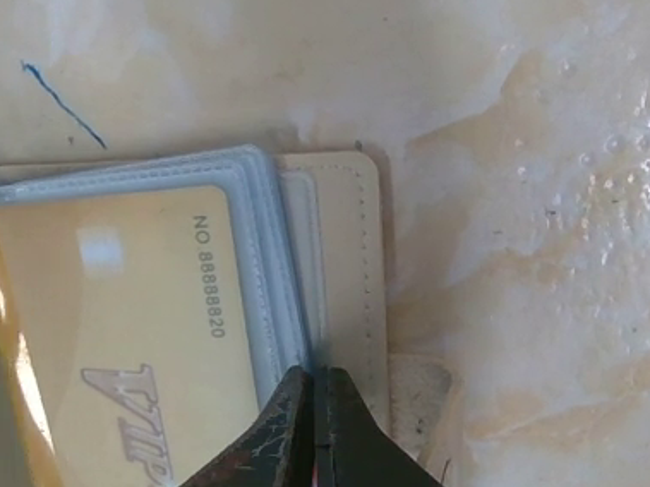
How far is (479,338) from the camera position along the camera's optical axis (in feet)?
0.479

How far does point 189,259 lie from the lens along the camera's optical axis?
0.148m

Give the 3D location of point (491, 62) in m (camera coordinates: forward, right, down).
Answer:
(0.135, 0.030, -0.033)

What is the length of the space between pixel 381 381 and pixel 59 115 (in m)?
0.087

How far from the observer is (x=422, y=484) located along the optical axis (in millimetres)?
86

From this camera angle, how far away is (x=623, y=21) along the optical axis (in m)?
0.129

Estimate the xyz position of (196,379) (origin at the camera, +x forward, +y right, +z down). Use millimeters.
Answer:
(152, -26, 28)

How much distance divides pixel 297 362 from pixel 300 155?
42mm

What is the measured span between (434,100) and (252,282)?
5.0cm

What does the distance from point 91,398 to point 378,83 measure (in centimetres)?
8.7

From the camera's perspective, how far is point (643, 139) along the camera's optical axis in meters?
0.132

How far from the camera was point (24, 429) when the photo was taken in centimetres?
15.7

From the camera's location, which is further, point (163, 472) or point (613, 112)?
point (163, 472)

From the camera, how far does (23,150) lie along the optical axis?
0.528ft

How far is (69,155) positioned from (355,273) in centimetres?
6.6

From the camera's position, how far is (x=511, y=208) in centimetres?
14.0

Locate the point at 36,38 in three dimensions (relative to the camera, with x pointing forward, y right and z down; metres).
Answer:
(0.155, -0.059, -0.042)

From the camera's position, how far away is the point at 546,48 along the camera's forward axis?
0.133 m

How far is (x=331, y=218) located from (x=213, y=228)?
23 mm
